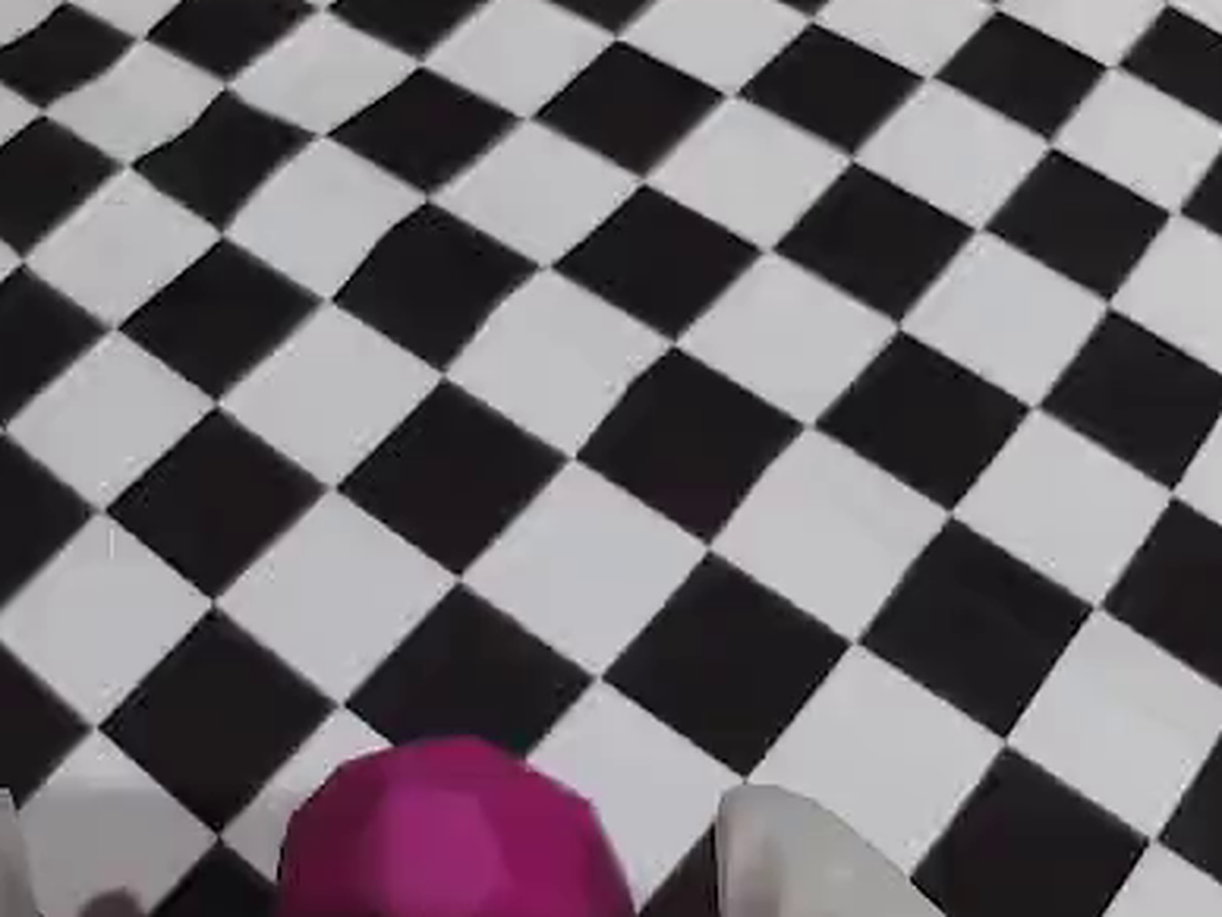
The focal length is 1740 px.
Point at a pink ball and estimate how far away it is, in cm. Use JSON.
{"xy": [455, 905], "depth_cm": 14.8}
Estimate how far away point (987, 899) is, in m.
0.18
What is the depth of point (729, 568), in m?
0.20
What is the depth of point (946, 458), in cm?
20.2
